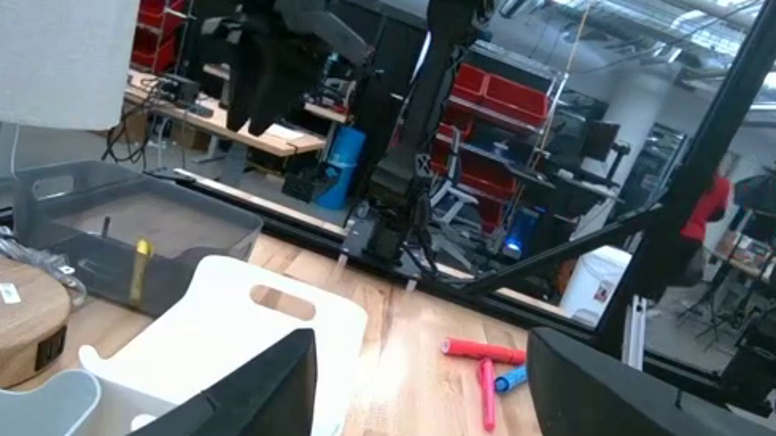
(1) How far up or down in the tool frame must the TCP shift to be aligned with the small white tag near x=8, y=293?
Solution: The up/down offset of the small white tag near x=8, y=293 from the tool axis, in the gripper's own frame, is 9 cm down.
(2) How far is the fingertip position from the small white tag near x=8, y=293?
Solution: The distance separating the small white tag near x=8, y=293 from the fingertips is 37 cm.
